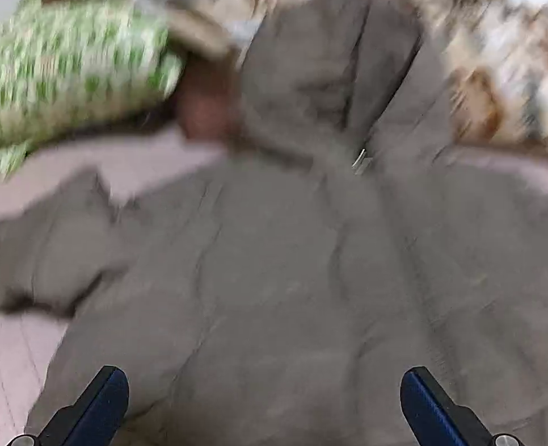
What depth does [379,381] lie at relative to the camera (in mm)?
197

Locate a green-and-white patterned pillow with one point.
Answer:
(58, 74)

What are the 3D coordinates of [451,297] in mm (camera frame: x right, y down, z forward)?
(144, 56, 253)

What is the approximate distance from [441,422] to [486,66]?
22.51 inches

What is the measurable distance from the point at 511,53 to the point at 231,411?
668 mm

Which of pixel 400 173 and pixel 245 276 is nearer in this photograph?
pixel 245 276

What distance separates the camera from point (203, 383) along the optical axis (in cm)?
20.4

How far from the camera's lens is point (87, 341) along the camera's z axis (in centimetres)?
21.9

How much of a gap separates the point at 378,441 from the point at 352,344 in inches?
2.92

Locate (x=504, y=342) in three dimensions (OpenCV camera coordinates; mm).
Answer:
(172, 81, 206)

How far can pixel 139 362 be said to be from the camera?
20.8 cm

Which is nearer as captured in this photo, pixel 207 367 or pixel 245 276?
pixel 207 367

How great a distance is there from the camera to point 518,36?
0.487 metres

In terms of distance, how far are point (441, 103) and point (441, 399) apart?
1.388ft

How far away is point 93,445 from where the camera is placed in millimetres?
72

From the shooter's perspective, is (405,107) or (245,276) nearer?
(245,276)

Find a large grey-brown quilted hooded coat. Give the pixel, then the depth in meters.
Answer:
(296,278), 0.279 meters

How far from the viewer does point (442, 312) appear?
24.2 centimetres

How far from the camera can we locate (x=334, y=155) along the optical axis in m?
0.418
